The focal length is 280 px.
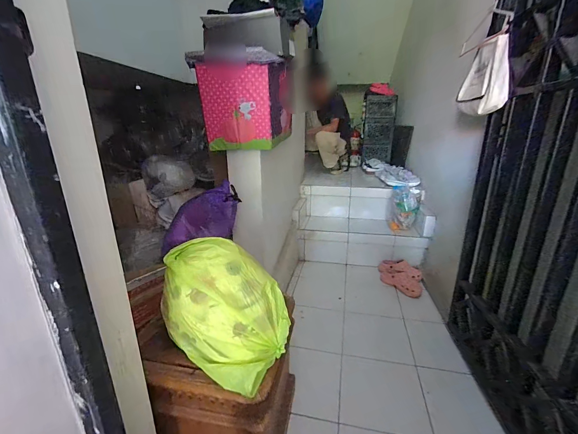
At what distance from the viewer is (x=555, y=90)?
587 millimetres

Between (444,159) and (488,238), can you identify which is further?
(444,159)

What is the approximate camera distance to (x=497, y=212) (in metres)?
0.781

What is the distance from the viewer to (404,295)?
4.260ft

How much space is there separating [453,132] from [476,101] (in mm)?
507

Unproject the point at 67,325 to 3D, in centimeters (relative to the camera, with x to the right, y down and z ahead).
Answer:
(-27.5, 13.5, 34.5)

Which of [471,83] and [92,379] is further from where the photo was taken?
[471,83]

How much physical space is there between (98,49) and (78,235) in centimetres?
138.4

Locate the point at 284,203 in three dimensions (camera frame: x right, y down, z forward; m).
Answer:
(-0.024, -0.067, 1.393)

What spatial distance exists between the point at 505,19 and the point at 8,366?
118.6 centimetres

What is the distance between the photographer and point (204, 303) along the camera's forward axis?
0.544 meters

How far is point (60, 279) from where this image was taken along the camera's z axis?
329 mm

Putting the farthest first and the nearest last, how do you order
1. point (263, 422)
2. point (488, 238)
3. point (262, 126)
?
point (262, 126) > point (488, 238) > point (263, 422)

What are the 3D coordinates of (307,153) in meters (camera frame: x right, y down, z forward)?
(0.134, -0.473, 2.063)

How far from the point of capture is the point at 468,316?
0.916 m

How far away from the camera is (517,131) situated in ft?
2.305

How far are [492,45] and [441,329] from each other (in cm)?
96.5

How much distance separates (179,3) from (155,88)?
1.322ft

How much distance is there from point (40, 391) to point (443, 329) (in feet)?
3.903

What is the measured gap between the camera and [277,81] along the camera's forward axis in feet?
3.134

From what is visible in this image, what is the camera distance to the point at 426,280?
1366 mm

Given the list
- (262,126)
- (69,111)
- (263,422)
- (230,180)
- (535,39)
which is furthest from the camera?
(230,180)

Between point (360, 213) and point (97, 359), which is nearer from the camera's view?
point (97, 359)
